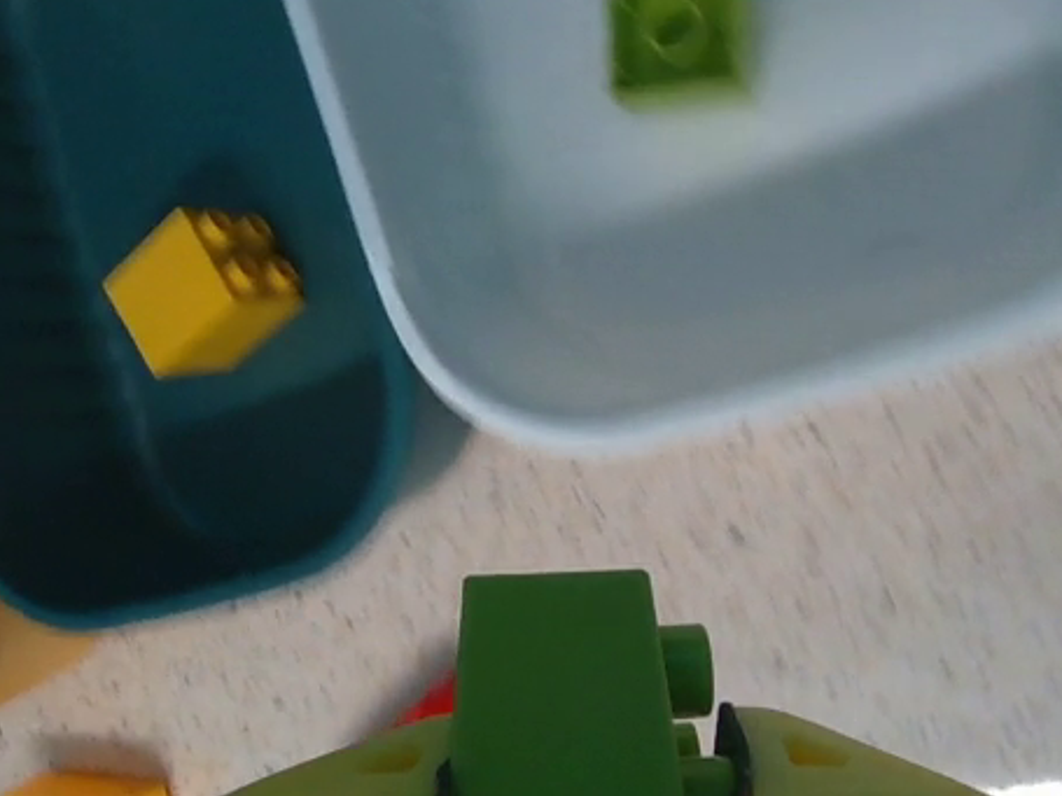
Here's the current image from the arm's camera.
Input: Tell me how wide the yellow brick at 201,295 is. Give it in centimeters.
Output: The yellow brick at 201,295: about 4.9 centimeters.
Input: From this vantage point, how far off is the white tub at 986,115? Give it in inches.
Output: It's roughly 8.2 inches from the lens.
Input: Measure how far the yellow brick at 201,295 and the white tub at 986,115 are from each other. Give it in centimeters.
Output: Just about 21.0 centimeters.
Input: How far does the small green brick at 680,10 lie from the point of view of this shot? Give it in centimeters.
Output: Roughly 20.8 centimeters from the viewpoint.
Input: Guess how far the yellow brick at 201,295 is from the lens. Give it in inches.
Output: Close to 10.1 inches.
